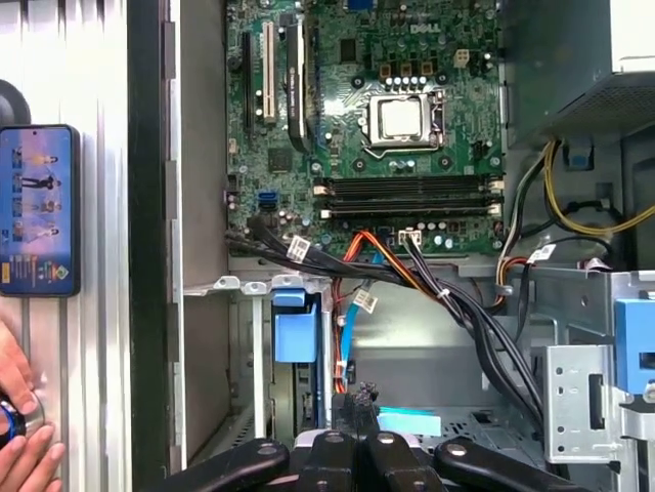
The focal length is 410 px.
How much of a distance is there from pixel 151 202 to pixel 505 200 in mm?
289

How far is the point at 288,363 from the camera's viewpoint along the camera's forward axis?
0.738 ft

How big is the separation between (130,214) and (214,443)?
0.182 m

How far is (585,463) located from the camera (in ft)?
0.732

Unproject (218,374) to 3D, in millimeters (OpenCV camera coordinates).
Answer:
(-91, 103, 336)

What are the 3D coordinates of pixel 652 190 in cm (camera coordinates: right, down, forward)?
(26.0, -4.8, 32.0)

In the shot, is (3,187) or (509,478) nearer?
(509,478)

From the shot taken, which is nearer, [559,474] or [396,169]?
[559,474]

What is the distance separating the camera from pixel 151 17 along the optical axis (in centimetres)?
21.2

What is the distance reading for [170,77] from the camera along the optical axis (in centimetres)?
21.6

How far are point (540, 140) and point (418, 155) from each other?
101 millimetres

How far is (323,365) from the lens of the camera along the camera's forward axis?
231 mm

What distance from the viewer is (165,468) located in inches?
8.16

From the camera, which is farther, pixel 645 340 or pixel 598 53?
pixel 598 53

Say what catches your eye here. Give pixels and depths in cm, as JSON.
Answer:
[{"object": "disk", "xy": [295, 327], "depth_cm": 22.2}, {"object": "motherboard", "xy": [389, 123], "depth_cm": 35.5}]

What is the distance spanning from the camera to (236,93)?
1.208ft

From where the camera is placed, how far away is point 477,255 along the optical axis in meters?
0.362

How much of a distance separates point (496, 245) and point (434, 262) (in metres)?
0.055
